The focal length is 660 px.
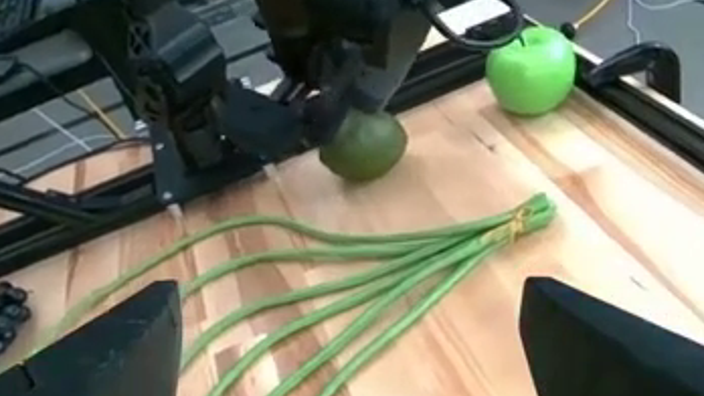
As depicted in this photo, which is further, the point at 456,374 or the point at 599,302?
the point at 456,374

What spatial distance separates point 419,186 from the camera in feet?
1.979

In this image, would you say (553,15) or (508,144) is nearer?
(508,144)

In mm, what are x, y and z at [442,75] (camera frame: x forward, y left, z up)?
(722, -97, 134)

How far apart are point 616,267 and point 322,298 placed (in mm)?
218

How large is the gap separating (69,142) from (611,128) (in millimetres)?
2393

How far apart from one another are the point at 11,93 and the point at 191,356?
62.0 centimetres

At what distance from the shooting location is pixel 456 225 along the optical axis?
1.814ft

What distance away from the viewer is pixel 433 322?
482 millimetres

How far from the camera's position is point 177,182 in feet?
2.205

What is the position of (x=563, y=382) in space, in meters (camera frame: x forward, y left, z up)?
(0.095, -0.029, -0.026)

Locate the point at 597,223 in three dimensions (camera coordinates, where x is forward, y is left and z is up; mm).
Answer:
(519, -188, -19)

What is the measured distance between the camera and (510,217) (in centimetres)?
51.8

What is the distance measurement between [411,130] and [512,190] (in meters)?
0.145

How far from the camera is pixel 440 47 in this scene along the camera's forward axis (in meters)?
0.759

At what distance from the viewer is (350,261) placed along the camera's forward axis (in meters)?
0.550

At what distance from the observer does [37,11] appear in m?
1.013

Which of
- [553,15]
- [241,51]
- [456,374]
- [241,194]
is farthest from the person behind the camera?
[241,51]

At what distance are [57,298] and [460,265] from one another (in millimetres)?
380

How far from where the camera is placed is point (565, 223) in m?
0.527

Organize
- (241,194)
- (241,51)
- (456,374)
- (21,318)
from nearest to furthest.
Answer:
(456,374), (21,318), (241,194), (241,51)

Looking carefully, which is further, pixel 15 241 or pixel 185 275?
pixel 15 241

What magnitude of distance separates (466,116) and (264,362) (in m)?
0.330
